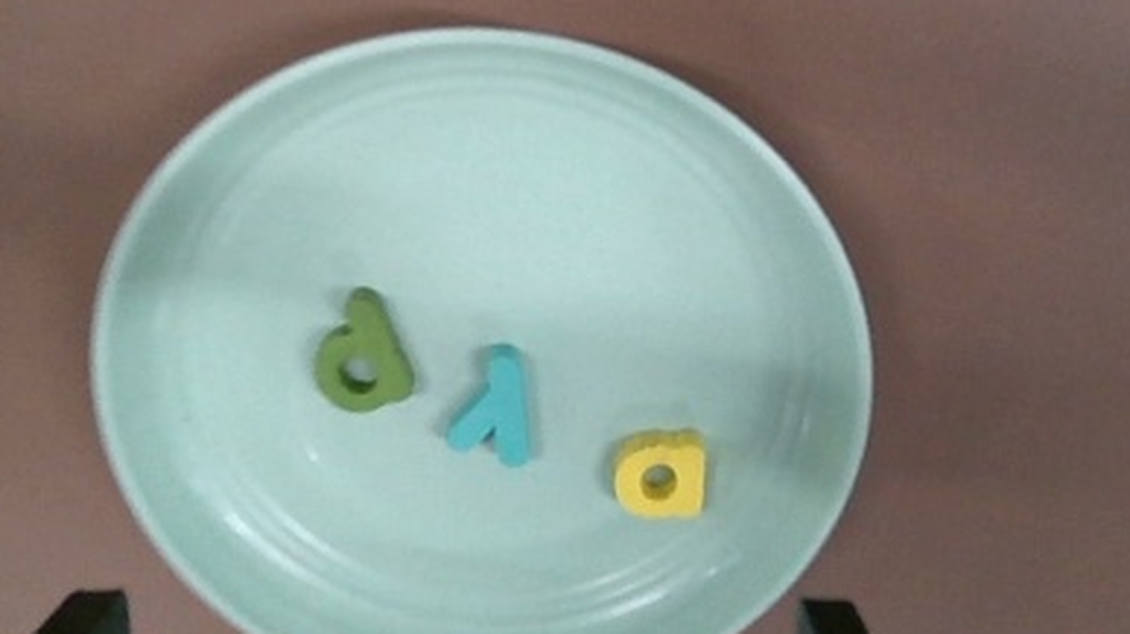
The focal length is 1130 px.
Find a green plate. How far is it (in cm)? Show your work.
Location: (483, 165)
Edges: (91, 369), (871, 369)
Size in pixels = 871 - 91 = 780 px
Real size ≈ 19.5 cm
Distance = focal length × real size / size in pixels = 1130 × 19.5 / 780 = 28.2 cm
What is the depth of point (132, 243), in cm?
27.4
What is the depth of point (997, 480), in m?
0.320
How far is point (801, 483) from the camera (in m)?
0.301
